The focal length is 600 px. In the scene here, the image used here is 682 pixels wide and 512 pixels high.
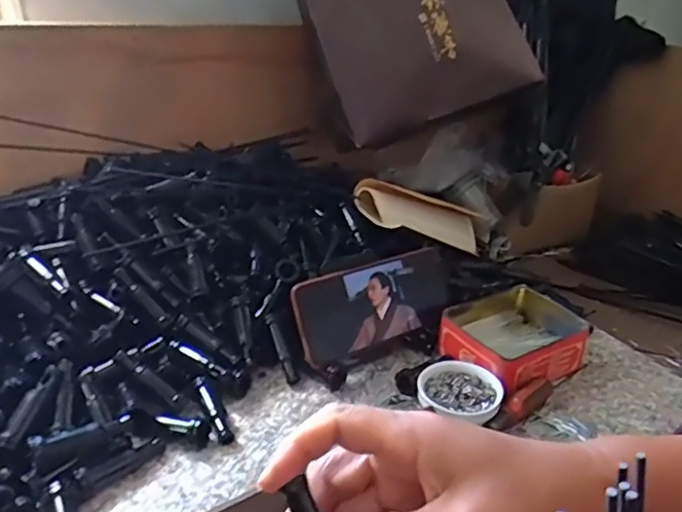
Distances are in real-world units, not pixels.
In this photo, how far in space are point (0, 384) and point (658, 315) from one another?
713 mm

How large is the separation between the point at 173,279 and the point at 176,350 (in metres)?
0.078

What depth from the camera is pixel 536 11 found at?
931 millimetres

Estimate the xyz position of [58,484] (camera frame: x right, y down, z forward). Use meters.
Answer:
(-0.190, 0.155, 0.418)

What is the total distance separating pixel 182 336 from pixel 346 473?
1.047 feet

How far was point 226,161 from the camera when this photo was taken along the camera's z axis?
2.249 feet

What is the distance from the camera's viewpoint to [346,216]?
27.43 inches

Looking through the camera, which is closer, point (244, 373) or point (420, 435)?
point (420, 435)

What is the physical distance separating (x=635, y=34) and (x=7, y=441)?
0.908 m

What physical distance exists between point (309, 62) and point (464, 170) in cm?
27.5

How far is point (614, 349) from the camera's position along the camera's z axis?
0.618 meters

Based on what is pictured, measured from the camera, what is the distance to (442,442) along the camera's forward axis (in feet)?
0.799

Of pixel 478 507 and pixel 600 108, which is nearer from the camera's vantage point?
pixel 478 507

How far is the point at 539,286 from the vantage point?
2.423 ft

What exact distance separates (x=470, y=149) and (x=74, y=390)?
0.591 metres

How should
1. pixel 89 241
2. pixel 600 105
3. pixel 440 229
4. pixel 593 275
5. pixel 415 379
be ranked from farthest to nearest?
pixel 600 105 > pixel 593 275 > pixel 440 229 > pixel 89 241 > pixel 415 379

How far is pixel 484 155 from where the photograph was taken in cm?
84.5

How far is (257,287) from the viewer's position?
0.598 meters

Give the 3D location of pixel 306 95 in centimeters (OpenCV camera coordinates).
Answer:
(-4.1, -19.8, 75.3)

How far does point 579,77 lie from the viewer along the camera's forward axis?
100.4 centimetres

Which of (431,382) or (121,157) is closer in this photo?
(431,382)

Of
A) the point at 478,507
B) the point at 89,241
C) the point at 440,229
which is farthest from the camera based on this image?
the point at 440,229

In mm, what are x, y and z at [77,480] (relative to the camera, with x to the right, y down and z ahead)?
(-180, 155, 422)
